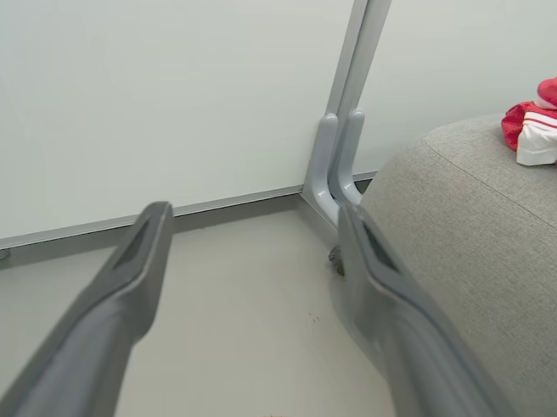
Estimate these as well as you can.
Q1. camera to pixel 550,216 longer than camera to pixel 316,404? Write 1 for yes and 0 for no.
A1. 0

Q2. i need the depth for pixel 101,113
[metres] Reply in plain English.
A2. Estimated at 0.594 m.

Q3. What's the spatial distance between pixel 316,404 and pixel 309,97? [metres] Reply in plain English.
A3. I'd say 0.519 m.

